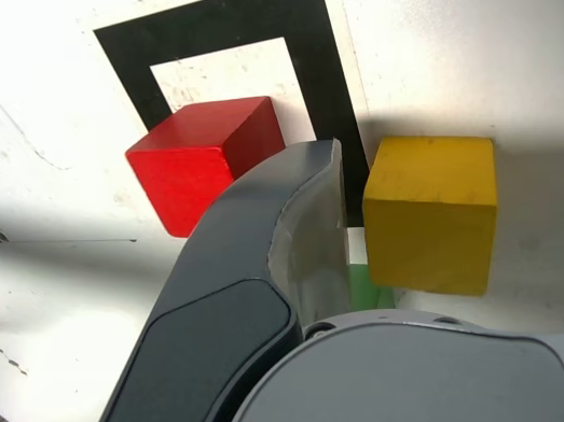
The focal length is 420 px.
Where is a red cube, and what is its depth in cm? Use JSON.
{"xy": [192, 156], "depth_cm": 13.8}
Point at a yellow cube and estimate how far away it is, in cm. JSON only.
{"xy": [429, 196], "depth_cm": 12.4}
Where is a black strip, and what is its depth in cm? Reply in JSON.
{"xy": [286, 8], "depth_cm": 14.3}
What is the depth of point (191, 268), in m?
0.080
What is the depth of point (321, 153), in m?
0.114
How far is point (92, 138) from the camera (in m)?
0.203
